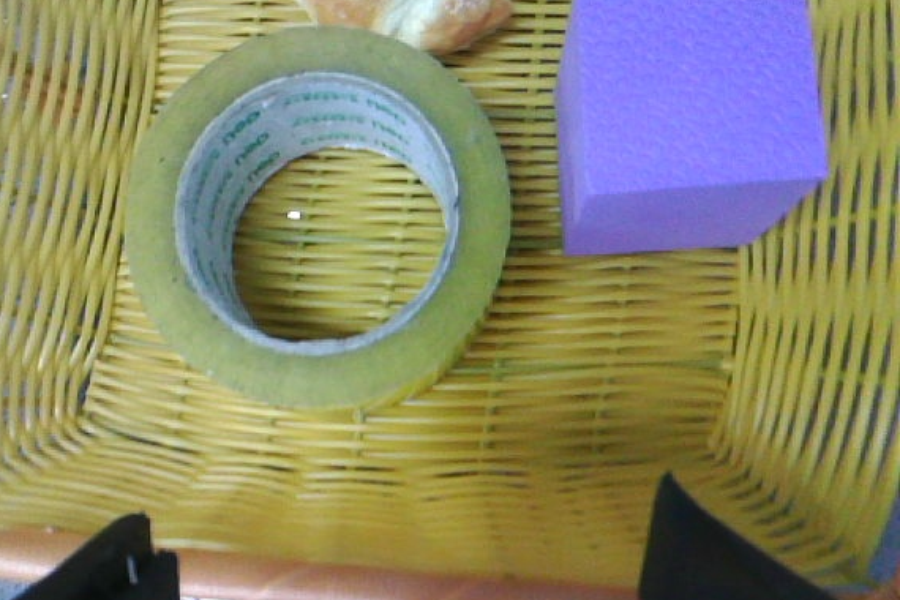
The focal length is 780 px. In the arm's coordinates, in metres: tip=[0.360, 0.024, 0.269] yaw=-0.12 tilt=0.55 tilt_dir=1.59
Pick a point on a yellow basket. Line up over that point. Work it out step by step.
Yellow basket: at (487, 498)
Spot straight below the gripper: (439, 536)
Gap right in the image ≈ 0.014 m
Gap up in the image ≈ 0.011 m
Image right, in the arm's axes = (cos(yaw), sin(yaw)) = (cos(-0.12), sin(-0.12)) = (0.993, -0.120)
Image up, in the arm's axes = (-sin(yaw), cos(yaw)) = (0.120, 0.993)
Move = gap right × image right + gap up × image up = 0.014 × (0.993, -0.120) + 0.011 × (0.120, 0.993) = (0.015, 0.009) m
New position = tip + move = (0.360, 0.024) + (0.015, 0.009) = (0.375, 0.033) m
Distance to move = √(0.015² + 0.009²) = 0.017 m
Lined up before moving (within 0.02 m)? 0.017 < 0.02, so yes
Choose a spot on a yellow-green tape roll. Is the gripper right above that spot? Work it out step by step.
Yellow-green tape roll: at (294, 93)
Spot straight below the gripper: (439, 536)
Gap right in the image ≈ -0.039 m
Gap up in the image ≈ 0.129 m
Image right, in the arm's axes = (cos(yaw), sin(yaw)) = (cos(-0.12), sin(-0.12)) = (0.993, -0.120)
Image up, in the arm's axes = (-sin(yaw), cos(yaw)) = (0.120, 0.993)
Move = gap right × image right + gap up × image up = -0.039 × (0.993, -0.120) + 0.129 × (0.120, 0.993) = (-0.023, 0.133) m
New position = tip + move = (0.360, 0.024) + (-0.023, 0.133) = (0.337, 0.157) m
Distance to move = √((-0.023)² + 0.133²) = 0.135 m
Lined up (within 0.02 m)? 0.135 ≥ 0.02, so no
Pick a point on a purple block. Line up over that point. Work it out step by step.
Purple block: at (690, 114)
Spot straight below the gripper: (439, 536)
Gap right in the image ≈ 0.070 m
Gap up in the image ≈ 0.108 m
Image right, in the arm's axes = (cos(yaw), sin(yaw)) = (cos(-0.12), sin(-0.12)) = (0.993, -0.120)
Image up, in the arm's axes = (-sin(yaw), cos(yaw)) = (0.120, 0.993)
Move = gap right × image right + gap up × image up = 0.070 × (0.993, -0.120) + 0.108 × (0.120, 0.993) = (0.082, 0.099) m
New position = tip + move = (0.360, 0.024) + (0.082, 0.099) = (0.442, 0.123) m
Distance to move = √(0.082² + 0.099²) = 0.129 m
Lined up before moving (within 0.02 m)? 0.129 ≥ 0.02, so no
